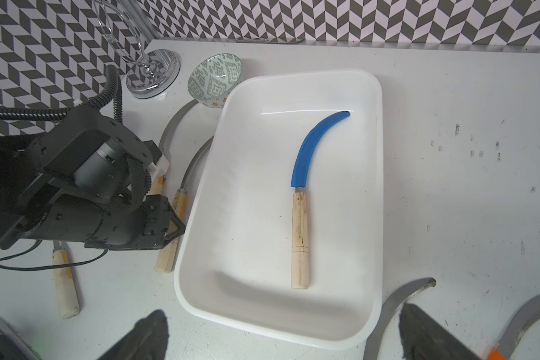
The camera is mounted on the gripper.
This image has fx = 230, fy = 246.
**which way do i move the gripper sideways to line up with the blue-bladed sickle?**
right

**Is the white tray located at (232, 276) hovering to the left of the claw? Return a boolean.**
true

